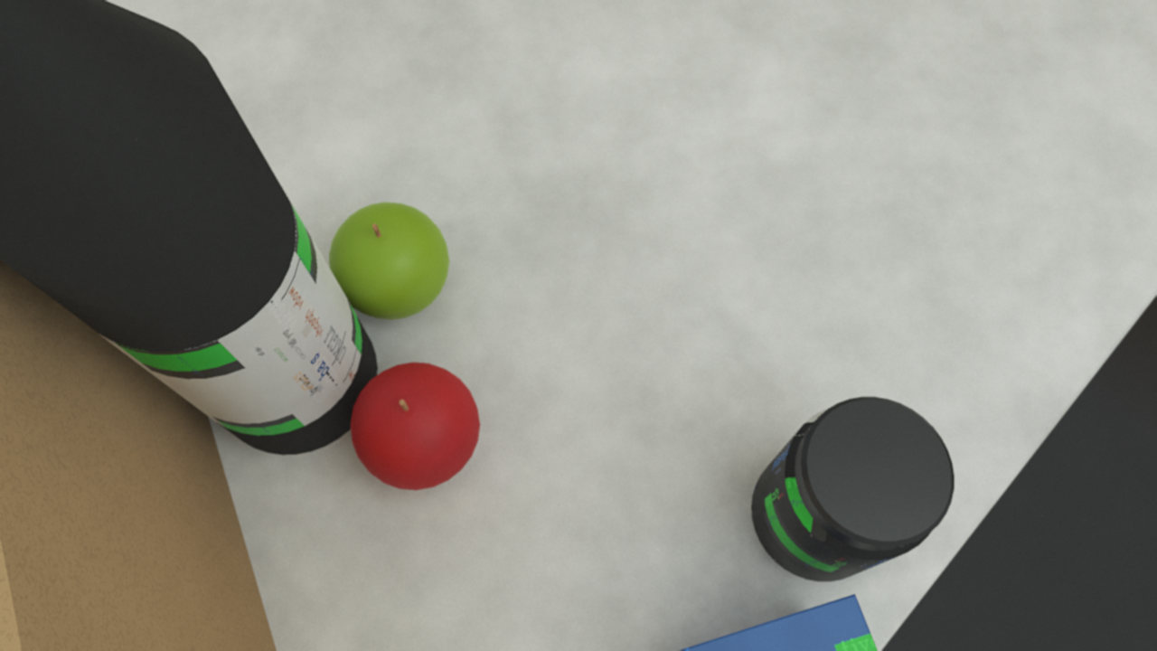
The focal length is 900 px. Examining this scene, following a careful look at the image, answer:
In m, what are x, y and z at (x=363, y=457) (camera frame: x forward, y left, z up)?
(0.430, 0.103, -0.063)

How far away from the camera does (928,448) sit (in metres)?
0.37

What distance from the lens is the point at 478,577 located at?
0.45 metres

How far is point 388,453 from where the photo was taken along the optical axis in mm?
420

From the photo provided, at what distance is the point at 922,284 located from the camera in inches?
20.13

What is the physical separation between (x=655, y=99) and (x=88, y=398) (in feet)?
1.19

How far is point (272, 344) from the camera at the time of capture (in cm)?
35.8

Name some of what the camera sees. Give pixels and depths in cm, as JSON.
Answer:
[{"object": "jar", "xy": [852, 490], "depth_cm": 36.1}]

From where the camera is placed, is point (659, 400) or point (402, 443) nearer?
point (402, 443)

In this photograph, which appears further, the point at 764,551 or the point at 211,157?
the point at 764,551

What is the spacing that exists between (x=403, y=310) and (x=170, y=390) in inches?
4.65

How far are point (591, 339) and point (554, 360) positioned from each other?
0.078ft

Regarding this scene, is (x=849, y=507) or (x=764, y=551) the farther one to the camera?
(x=764, y=551)

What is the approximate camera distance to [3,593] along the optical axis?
0.23 metres

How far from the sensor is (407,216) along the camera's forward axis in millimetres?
466

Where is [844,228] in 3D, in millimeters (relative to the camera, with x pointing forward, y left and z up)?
(525, -156, 57)

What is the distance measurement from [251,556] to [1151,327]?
1.36m

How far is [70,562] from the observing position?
0.27 metres
